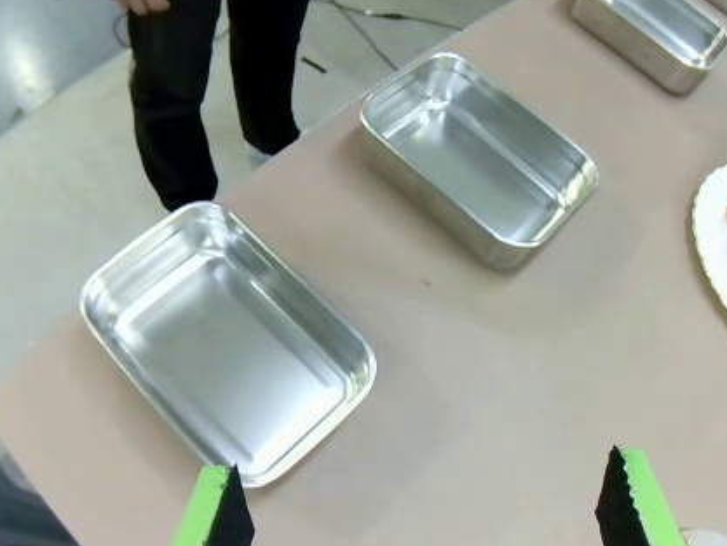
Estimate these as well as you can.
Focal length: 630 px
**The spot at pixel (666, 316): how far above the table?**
about 0.0cm

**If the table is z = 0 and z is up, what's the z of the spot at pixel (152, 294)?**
about 2.0cm

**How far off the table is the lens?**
about 43.3cm

